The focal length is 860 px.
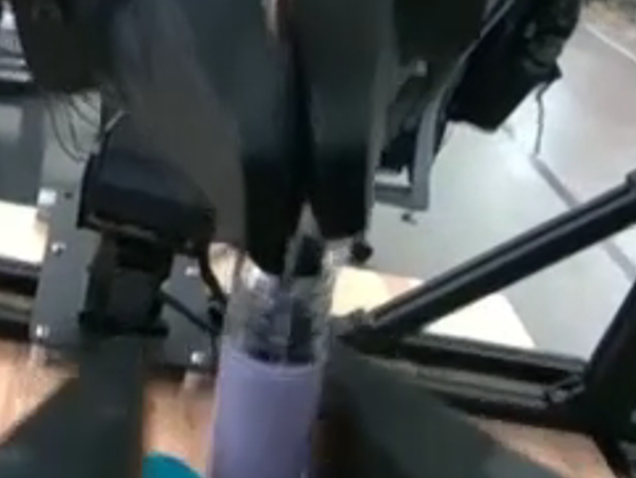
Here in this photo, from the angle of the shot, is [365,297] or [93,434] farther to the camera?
[365,297]

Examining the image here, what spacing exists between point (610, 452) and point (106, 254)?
397 mm

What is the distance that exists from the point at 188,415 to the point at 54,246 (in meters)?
0.18

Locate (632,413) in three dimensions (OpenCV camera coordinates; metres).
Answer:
(0.223, 0.127, 0.680)

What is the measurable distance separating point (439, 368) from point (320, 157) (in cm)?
62.1

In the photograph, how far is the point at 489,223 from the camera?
9.729ft

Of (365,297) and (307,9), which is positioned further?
(365,297)

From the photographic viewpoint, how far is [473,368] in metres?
0.70

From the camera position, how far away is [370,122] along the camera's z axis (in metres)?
0.08

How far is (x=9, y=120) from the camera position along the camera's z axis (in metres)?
2.50

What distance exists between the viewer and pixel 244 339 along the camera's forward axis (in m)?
0.09

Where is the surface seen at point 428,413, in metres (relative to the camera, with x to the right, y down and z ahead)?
(0.010, 0.016, 0.084)

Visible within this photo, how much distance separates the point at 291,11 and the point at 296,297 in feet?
0.09

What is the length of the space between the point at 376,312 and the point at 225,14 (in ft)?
1.79

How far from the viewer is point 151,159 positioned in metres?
0.52

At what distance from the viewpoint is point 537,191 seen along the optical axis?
334.4cm

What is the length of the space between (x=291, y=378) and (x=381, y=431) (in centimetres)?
1.2

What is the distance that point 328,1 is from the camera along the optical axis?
0.263ft

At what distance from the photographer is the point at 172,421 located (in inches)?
21.68

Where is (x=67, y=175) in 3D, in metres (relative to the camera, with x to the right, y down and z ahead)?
(-0.701, -0.178, 2.317)
